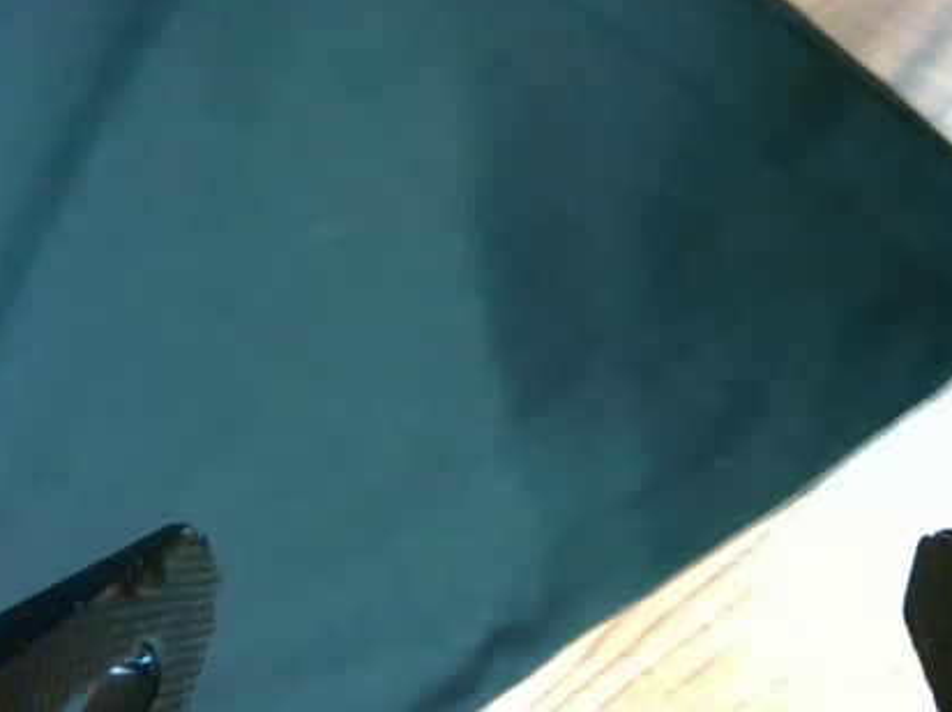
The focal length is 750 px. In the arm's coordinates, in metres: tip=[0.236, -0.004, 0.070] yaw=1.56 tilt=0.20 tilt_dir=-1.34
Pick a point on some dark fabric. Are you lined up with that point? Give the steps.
Dark fabric: pixel (406, 250)
Spot straight below the gripper: (630, 293)
Gap right in the image ≈ -0.051 m
Gap up in the image ≈ 0.005 m
Image right, in the arm's axes = (cos(yaw), sin(yaw)) = (cos(1.56), sin(1.56)) = (0.011, 1.000)
Image up, in the arm's axes = (-sin(yaw), cos(yaw)) = (-1.000, 0.011)
Move = gap right × image right + gap up × image up = -0.051 × (0.011, 1.000) + 0.005 × (-1.000, 0.011) = (-0.006, -0.051) m
Target = tip + move = (0.236, -0.004) + (-0.006, -0.051) = (0.230, -0.055) m
Length of the move = √((-0.006)² + (-0.051)²) = 0.051 m
Lined up (within 0.02 m)? 0.051 ≥ 0.02, so no
